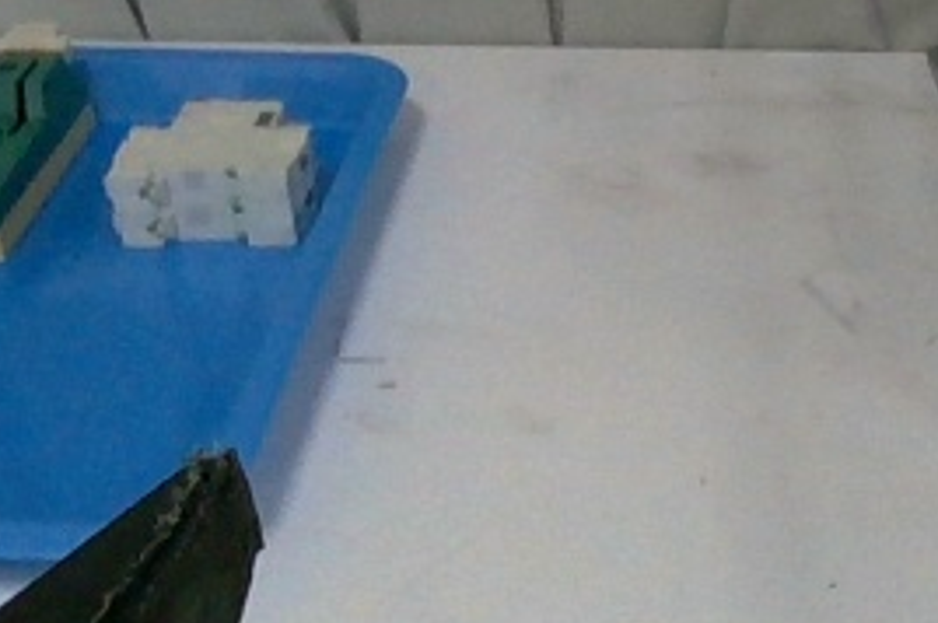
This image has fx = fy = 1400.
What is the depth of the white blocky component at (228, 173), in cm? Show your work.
Physical span ≈ 8.5 cm
Opposite edges: (106, 176), (316, 171)
Span in the image = √((316 - 106)² + (176 - 171)²) = 210 px
Depth = focal length × physical span / span in the image = 1400 × 8.5 / 210 = 56.7 cm
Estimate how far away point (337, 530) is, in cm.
45.8
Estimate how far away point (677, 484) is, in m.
0.48
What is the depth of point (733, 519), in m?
0.47
